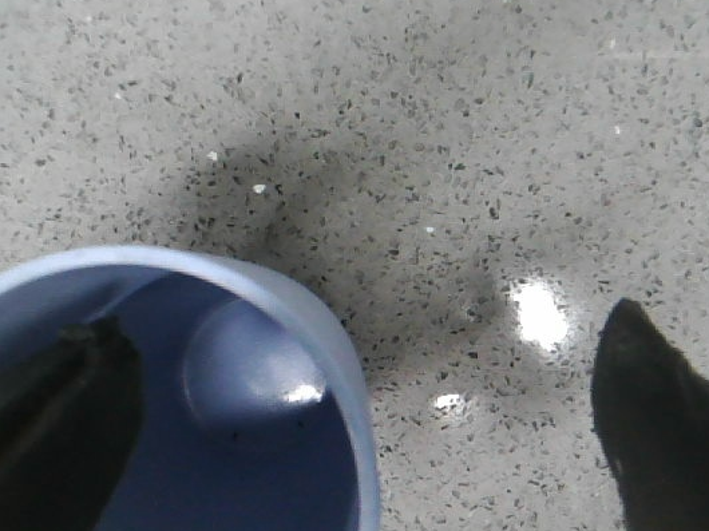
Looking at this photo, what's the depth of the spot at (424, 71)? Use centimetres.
20.2cm.
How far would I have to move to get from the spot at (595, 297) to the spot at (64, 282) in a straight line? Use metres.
0.150m.
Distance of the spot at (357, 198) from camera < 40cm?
Yes.
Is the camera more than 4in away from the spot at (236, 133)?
Yes.
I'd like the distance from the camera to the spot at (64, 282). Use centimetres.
11.3cm.
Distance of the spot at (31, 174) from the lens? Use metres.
0.211m.
